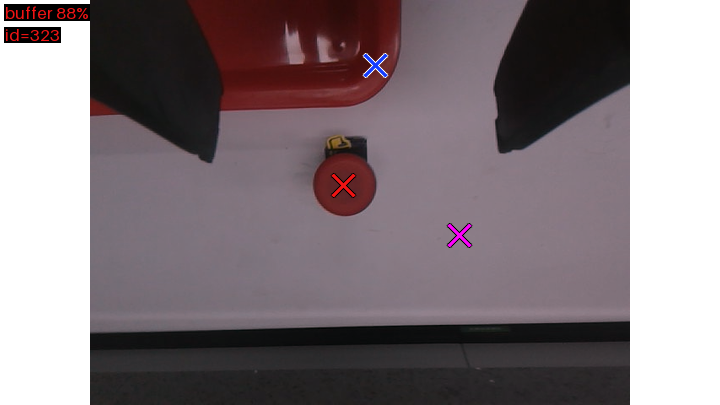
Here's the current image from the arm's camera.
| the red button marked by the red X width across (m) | 0.04 |
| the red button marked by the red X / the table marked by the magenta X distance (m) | 0.13 |
